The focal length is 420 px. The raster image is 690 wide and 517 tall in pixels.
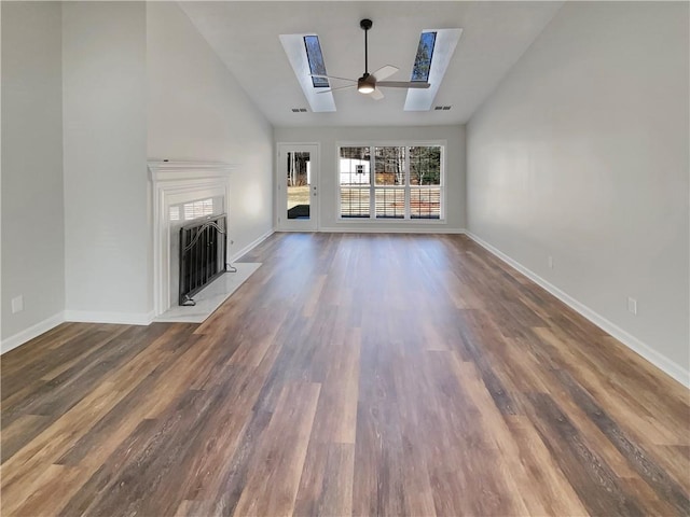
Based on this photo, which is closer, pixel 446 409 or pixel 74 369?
pixel 446 409

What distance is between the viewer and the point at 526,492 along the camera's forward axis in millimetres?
1552

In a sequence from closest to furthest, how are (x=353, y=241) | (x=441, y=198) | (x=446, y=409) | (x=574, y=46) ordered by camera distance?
(x=446, y=409) → (x=574, y=46) → (x=353, y=241) → (x=441, y=198)

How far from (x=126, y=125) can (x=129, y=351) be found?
1749 mm

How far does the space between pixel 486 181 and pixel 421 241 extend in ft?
5.42

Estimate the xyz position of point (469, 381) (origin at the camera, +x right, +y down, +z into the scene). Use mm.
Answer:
(726, 720, 2451)

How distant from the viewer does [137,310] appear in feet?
11.3

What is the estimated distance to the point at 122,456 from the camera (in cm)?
177

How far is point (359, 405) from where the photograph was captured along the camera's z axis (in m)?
2.19

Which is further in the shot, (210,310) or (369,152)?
(369,152)

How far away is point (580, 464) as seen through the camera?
1710 millimetres

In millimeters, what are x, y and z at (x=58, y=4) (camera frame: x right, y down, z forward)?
(-2174, -1928, 3193)

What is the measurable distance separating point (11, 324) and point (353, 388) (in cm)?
241

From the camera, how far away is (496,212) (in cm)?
682

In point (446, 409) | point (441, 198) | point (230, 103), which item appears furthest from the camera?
point (441, 198)

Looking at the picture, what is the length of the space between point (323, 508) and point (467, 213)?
8.48m

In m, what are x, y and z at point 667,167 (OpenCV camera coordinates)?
(1.99, -0.56, 2.60)

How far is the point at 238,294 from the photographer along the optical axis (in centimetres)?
437

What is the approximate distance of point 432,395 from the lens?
2.30 m

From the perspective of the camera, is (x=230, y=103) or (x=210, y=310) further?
(x=230, y=103)

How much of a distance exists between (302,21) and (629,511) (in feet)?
16.6

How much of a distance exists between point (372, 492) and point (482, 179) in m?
7.06

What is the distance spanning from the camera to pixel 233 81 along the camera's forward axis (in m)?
6.23
